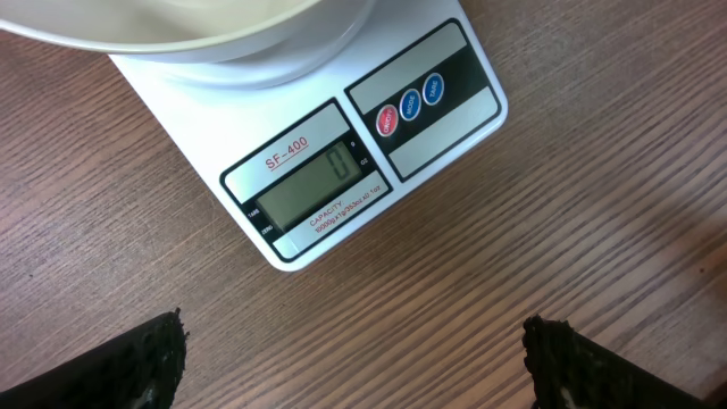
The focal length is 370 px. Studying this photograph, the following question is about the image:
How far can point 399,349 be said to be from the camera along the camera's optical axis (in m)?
0.220

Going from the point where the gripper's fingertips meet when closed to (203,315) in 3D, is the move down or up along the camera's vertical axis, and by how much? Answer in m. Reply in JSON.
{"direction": "down", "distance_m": 0.026}

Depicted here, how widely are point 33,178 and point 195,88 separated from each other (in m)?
0.099

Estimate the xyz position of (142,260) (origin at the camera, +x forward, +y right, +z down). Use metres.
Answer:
(0.193, -0.117, 0.029)

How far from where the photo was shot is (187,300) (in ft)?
0.652

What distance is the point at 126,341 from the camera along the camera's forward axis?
0.074 metres

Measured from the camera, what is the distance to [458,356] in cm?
22.6

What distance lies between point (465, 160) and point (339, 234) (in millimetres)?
85

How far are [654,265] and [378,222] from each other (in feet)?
0.618

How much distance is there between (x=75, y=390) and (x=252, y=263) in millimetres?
142

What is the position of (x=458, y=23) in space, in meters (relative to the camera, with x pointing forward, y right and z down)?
(0.182, 0.046, -0.090)

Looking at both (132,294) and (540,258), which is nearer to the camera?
(132,294)

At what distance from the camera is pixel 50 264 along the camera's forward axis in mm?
187

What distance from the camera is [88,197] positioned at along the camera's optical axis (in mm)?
186

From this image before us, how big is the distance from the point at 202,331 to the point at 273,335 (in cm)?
3.8

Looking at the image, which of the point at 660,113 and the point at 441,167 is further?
the point at 660,113

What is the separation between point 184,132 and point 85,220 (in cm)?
7.6

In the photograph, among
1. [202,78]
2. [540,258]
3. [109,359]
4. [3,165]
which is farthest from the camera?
[540,258]

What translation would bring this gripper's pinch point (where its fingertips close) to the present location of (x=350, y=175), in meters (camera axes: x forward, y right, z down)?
(0.091, -0.006, -0.049)

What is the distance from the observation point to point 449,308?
0.222 m

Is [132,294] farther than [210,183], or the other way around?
[132,294]

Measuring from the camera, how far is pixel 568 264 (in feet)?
0.758

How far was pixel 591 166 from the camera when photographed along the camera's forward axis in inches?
8.90

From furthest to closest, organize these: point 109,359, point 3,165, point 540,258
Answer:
point 540,258
point 3,165
point 109,359

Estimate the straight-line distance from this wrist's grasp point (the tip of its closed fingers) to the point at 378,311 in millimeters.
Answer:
124

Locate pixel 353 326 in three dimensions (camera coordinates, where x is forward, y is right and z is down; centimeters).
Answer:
(21.4, -0.7, 7.0)

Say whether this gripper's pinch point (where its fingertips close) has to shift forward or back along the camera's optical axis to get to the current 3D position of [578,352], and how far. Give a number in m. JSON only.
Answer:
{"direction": "back", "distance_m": 0.017}
